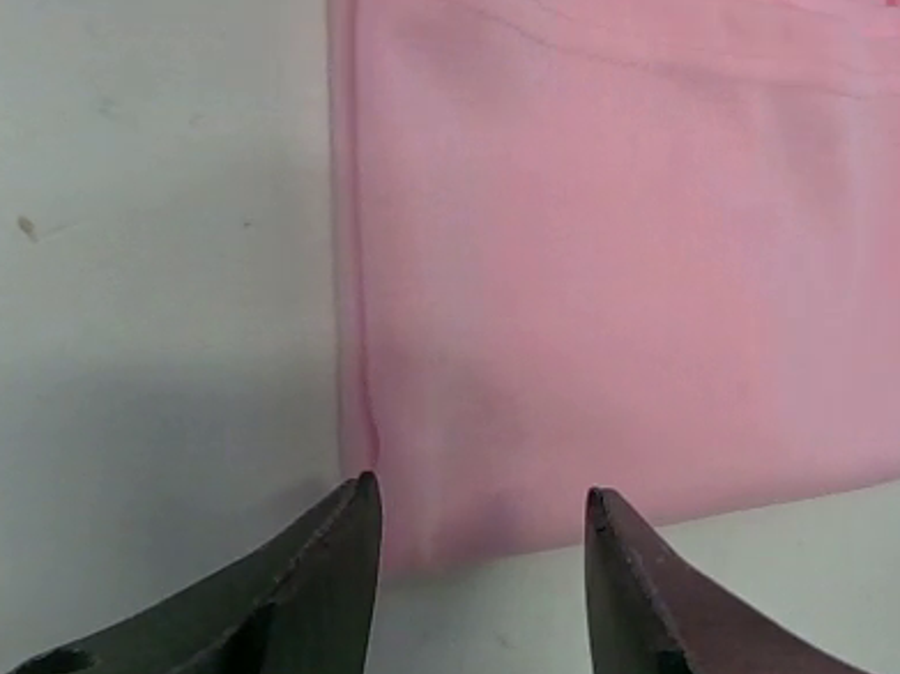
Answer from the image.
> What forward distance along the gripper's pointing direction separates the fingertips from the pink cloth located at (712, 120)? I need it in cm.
Roughly 11.6 centimetres.
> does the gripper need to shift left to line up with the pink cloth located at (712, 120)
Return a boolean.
False
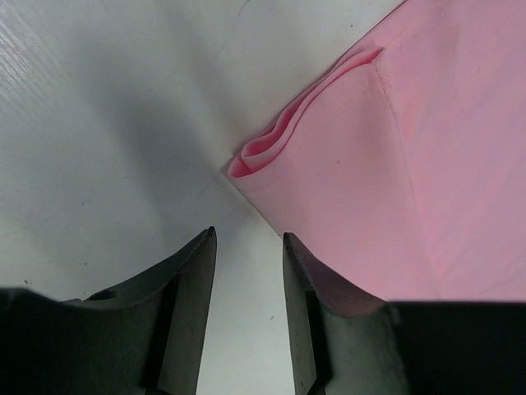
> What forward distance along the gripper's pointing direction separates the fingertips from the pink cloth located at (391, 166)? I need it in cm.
Roughly 7.2 centimetres.
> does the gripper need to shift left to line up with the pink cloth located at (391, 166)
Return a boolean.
False
